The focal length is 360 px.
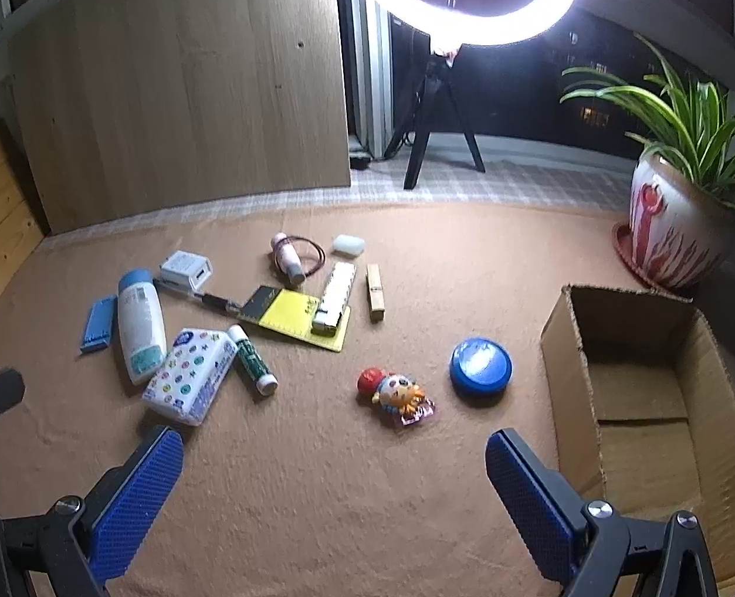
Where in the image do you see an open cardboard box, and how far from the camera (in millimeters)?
(642, 388), 241 millimeters

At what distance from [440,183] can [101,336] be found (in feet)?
1.497

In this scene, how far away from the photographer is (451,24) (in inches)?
13.21

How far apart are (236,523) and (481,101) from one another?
0.684 m

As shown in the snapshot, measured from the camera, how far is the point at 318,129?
0.426 meters

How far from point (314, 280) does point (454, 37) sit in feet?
1.123

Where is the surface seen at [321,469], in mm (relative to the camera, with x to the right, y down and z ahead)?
(-28, 111, 217)

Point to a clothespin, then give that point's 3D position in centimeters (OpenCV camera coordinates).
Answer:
(375, 300), at (0.7, 0.2, 31.0)

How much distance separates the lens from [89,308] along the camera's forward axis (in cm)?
32.2

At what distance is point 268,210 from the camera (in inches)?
16.60

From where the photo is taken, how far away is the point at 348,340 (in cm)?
29.3

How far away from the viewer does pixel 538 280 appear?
1.129 ft

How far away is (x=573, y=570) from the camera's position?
50 mm

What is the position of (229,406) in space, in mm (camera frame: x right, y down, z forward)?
(-102, 80, 249)

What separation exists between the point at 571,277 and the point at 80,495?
1.651ft

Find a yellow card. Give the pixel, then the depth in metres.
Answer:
(302,321), 0.301 metres

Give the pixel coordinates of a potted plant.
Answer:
[677,224]

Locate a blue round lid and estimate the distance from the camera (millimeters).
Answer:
(481,367), 256 millimeters

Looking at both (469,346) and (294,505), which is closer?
(294,505)

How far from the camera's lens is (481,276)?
0.346m

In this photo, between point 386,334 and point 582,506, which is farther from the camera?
point 386,334
